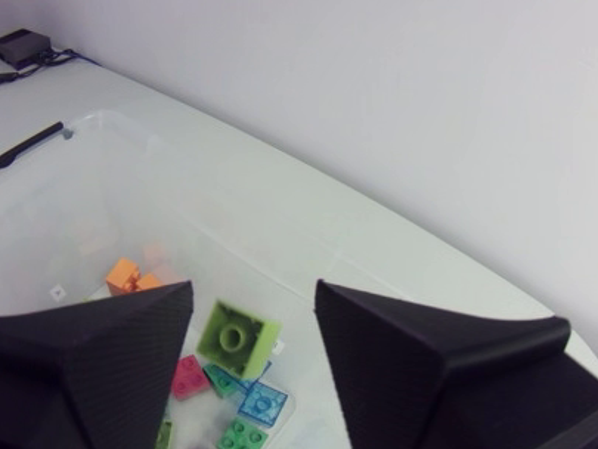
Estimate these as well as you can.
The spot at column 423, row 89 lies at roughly 36.9 cm from the camera.
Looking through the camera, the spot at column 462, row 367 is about 5.0 cm away.
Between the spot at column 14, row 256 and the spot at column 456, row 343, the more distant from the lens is the spot at column 14, row 256.
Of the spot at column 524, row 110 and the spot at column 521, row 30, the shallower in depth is the spot at column 521, row 30.
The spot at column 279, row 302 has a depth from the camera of 21.4 cm.
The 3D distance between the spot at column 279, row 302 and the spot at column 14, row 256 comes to 21.2 cm.
